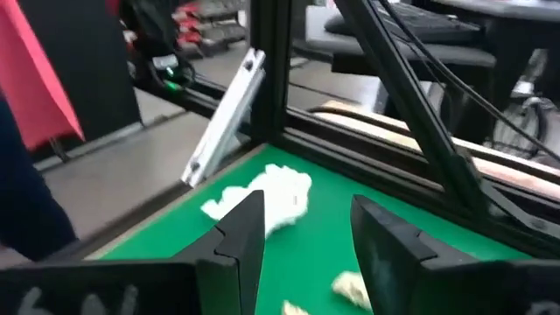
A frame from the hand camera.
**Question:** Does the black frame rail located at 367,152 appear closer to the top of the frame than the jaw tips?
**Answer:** yes

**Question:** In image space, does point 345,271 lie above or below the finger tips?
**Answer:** below

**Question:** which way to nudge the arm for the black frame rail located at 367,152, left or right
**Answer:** right

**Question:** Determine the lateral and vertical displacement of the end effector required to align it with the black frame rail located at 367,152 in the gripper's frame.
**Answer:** right 8.7 cm; down 5.3 cm

